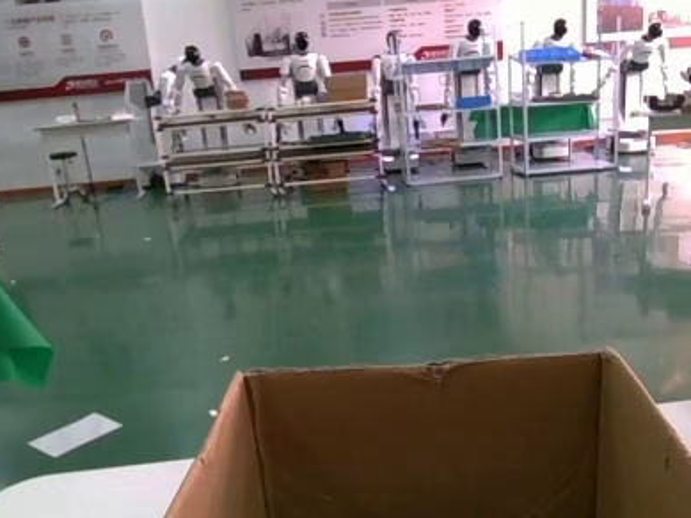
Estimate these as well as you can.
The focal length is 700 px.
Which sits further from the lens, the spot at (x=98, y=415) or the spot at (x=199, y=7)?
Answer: the spot at (x=199, y=7)
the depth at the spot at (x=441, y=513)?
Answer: 46 cm
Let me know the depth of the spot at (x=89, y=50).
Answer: 697 cm
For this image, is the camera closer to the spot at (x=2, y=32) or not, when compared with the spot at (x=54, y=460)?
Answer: no
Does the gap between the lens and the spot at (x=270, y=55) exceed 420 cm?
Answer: yes
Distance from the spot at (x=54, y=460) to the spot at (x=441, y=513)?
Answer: 241 cm
